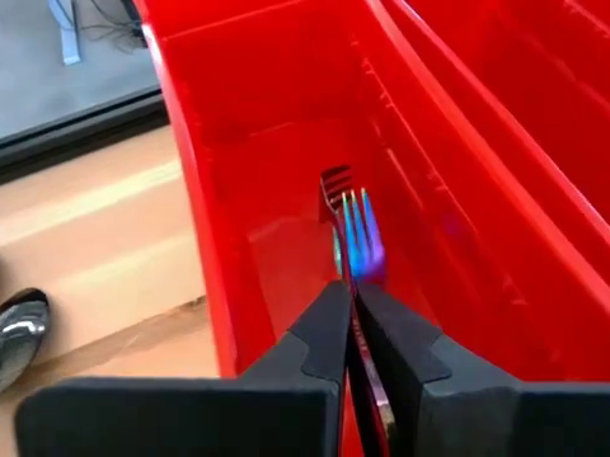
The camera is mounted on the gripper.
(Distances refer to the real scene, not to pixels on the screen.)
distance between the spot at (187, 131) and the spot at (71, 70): 2.396 m
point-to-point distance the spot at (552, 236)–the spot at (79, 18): 2.888 m
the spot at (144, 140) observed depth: 0.289 m
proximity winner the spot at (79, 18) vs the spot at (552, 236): the spot at (552, 236)
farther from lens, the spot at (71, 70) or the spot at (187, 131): the spot at (71, 70)
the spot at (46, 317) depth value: 0.213 m
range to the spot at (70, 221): 0.253 m
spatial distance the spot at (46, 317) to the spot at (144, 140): 0.135 m
